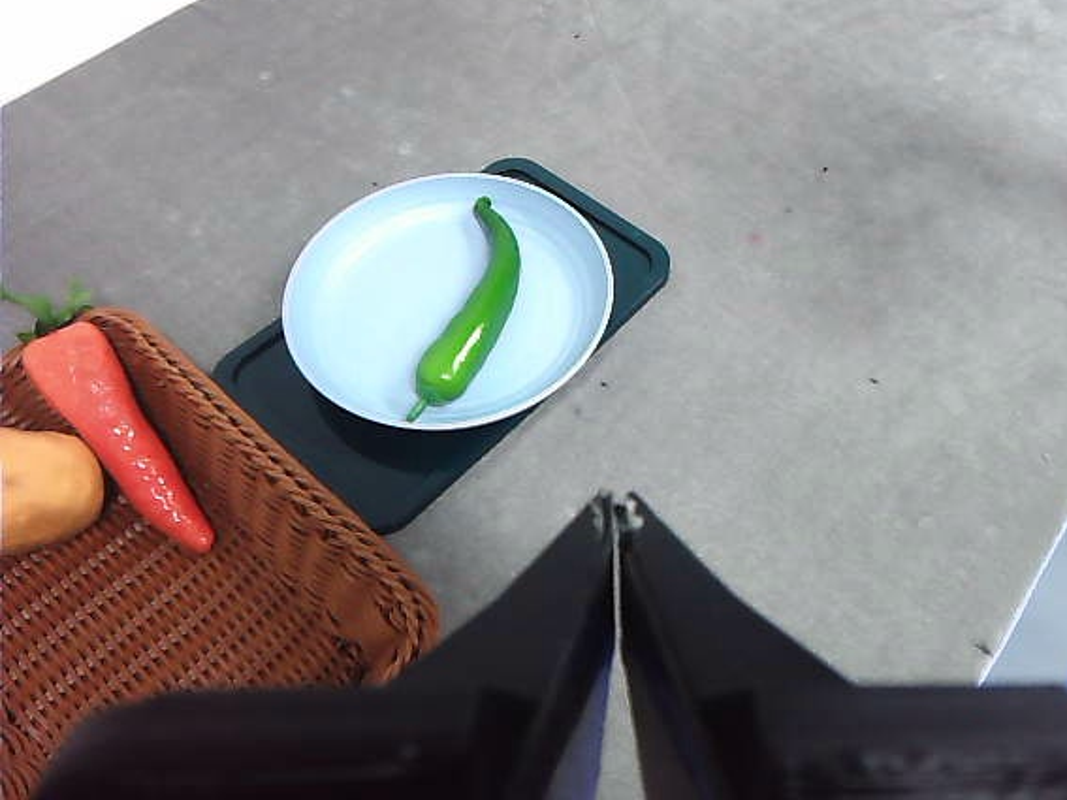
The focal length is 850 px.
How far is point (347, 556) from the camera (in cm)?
40.1
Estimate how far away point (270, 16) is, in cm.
74.2
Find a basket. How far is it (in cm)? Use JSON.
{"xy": [298, 597], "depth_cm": 43.4}
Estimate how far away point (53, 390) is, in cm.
43.8
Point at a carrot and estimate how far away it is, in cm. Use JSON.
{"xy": [72, 366], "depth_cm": 44.0}
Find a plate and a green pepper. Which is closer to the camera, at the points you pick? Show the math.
Plate: at (382, 277), depth: about 56.9 cm
Green pepper: at (454, 358), depth: about 50.5 cm
Comparison: 50.5 < 56.9
Closer to the camera: green pepper
